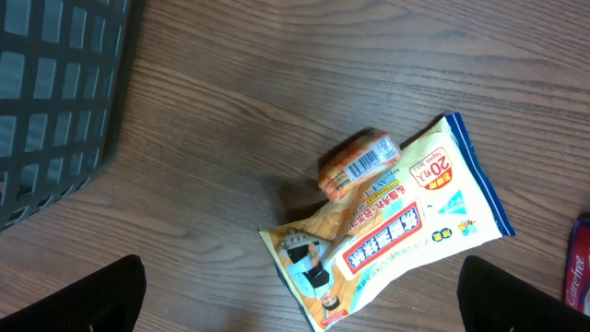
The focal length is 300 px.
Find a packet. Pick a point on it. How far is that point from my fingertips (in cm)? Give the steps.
Where the fingertips would meet: pixel (293, 272), depth ≈ 9.5 cm
Packet: pixel (412, 210), depth ≈ 27.9 cm
Forward = object depth − fingertip depth = 27.9 − 9.5 = 18.4 cm
Right of the fingertips ≈ 10.9 cm
Down from the fingertips ≈ 0.7 cm
Straight-line distance = √(forward² + right² + down²) = √(18.4² + 10.9² + 0.7²) = 21.4 cm
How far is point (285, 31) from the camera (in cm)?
28.7
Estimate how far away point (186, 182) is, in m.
0.323
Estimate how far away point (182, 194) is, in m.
0.326
